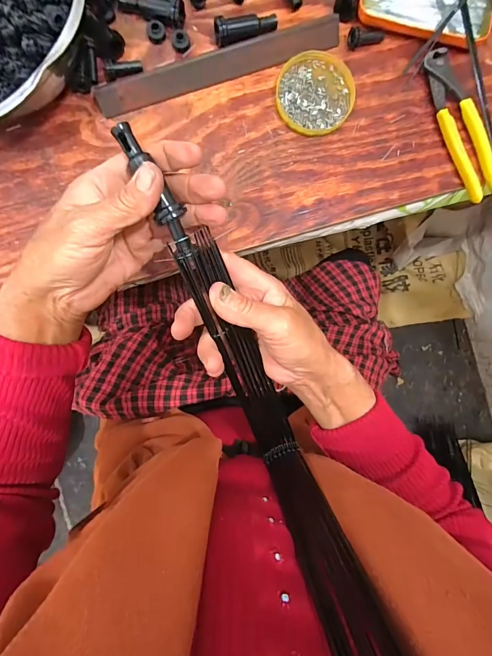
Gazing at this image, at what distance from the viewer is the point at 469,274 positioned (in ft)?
3.526

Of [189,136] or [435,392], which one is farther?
[435,392]

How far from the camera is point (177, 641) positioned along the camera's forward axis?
5.15 inches

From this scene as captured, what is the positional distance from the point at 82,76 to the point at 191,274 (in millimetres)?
272

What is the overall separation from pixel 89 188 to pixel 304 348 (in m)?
0.187

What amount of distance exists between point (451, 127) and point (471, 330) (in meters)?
0.977

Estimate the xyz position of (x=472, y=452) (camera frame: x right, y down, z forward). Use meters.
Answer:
(0.725, 0.397, 1.096)

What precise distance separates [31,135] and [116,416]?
360 millimetres

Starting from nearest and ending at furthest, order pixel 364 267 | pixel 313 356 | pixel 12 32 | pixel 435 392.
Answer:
pixel 313 356 → pixel 12 32 → pixel 364 267 → pixel 435 392

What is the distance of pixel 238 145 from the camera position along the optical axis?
0.373 m

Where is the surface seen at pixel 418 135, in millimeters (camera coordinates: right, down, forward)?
(194, -217, 384)

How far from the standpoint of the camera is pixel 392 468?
30.3cm

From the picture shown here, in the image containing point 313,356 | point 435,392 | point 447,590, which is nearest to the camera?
point 447,590

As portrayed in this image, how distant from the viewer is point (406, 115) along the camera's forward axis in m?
0.383

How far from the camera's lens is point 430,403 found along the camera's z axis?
1131 mm

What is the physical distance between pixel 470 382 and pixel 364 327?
34.74 inches

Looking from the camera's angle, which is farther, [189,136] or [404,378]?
[404,378]

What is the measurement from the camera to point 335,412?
1.002 feet

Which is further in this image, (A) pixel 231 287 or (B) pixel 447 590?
(A) pixel 231 287

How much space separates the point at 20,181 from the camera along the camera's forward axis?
36.3 centimetres

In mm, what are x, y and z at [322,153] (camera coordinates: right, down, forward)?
(85, -194, 381)

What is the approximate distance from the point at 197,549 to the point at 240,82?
0.428m

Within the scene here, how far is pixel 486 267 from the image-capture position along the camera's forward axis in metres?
1.019
